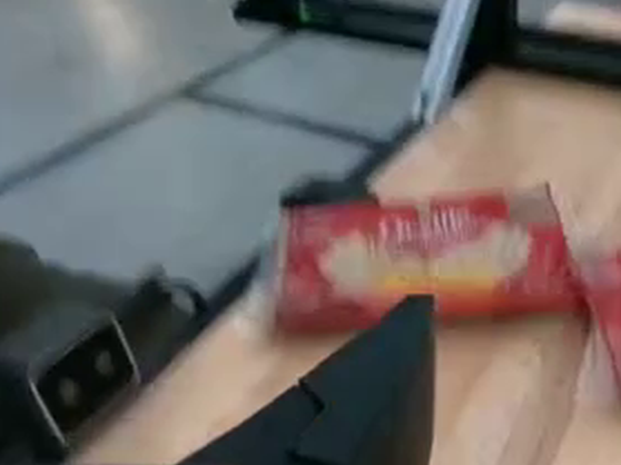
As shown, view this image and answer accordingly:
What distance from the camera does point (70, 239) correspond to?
2001 mm

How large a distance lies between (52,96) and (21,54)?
0.500 m

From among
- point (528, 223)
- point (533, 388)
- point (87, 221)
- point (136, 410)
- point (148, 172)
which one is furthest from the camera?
point (148, 172)

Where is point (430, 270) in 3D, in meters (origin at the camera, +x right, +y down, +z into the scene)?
(0.063, 0.020, 0.375)

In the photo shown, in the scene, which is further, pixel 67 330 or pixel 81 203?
pixel 81 203

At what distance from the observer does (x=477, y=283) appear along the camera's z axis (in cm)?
36.1

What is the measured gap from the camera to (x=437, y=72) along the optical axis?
0.547m

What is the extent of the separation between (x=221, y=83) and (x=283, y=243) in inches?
93.25

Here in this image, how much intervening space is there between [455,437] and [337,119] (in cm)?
211.4

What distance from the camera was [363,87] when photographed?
8.334ft

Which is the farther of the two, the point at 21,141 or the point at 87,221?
the point at 21,141

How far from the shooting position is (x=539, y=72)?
1.927 ft

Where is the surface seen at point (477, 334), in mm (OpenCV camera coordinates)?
(84, 51, 355)

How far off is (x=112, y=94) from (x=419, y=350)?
108.76 inches

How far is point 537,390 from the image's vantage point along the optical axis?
1.055 feet

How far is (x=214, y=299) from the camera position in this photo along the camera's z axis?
40.6cm

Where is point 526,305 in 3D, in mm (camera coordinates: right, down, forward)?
(108, 37, 350)

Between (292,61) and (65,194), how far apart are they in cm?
101.9

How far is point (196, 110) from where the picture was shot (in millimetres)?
2543

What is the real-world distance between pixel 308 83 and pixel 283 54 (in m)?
0.295

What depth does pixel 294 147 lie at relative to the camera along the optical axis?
225.1 centimetres

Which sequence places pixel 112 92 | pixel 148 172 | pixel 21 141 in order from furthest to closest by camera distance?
1. pixel 112 92
2. pixel 21 141
3. pixel 148 172

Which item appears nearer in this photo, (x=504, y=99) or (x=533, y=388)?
(x=533, y=388)
